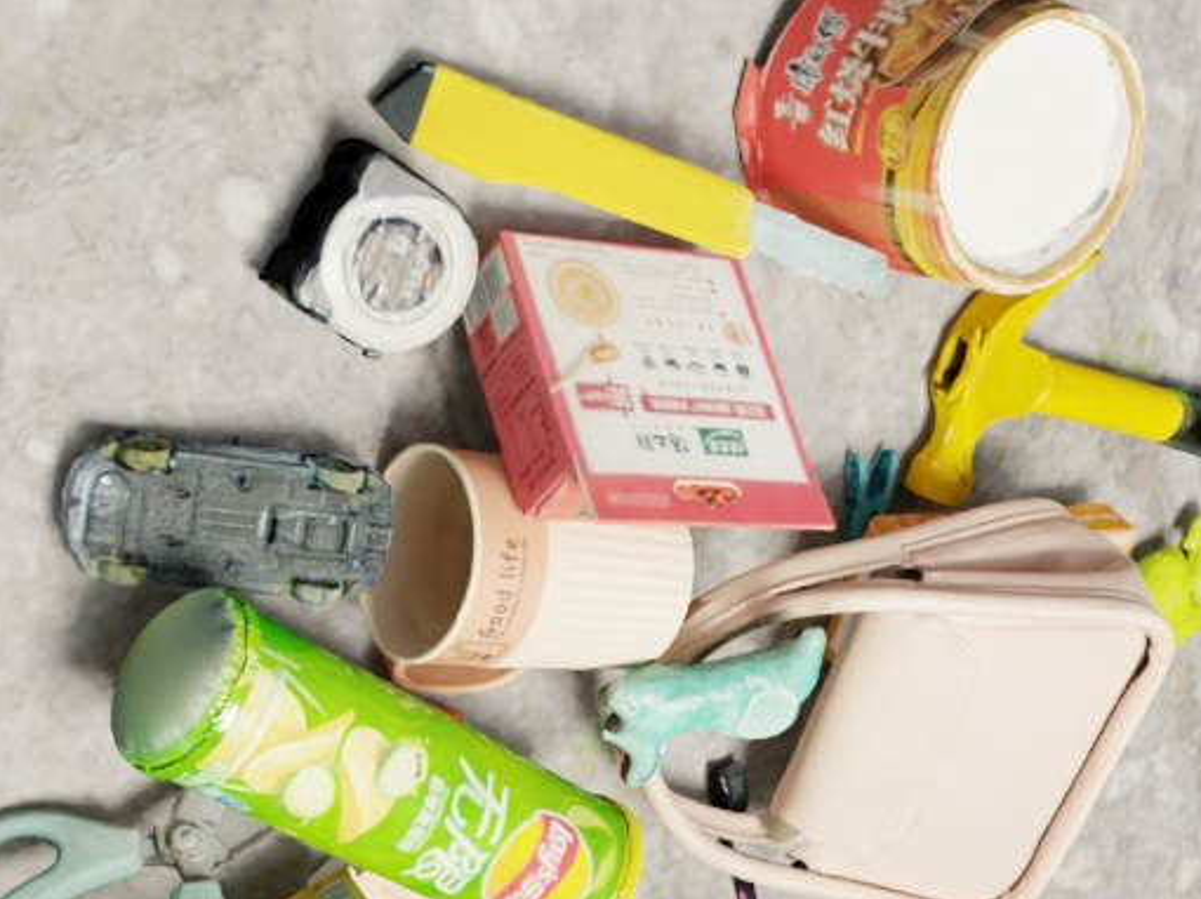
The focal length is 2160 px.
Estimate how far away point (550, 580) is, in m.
0.809
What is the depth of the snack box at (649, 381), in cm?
81.8
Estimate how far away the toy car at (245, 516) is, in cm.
78.7
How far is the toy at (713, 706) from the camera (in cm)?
87.6
